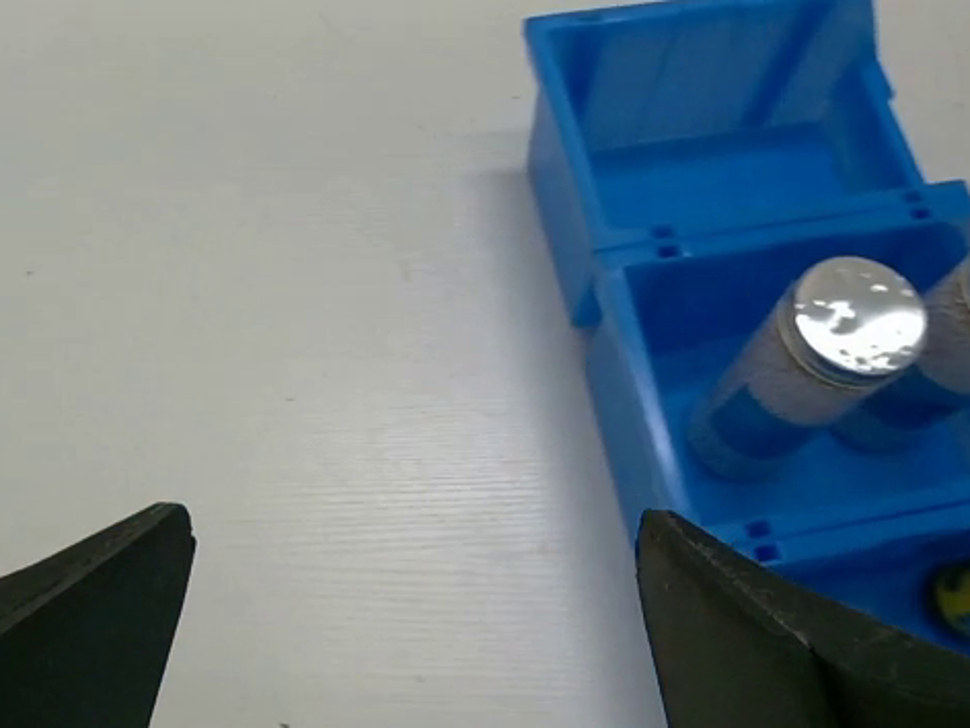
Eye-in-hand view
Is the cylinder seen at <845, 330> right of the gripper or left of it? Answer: Right!
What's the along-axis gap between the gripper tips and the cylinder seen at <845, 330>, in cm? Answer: About 16.8 cm, forward only.
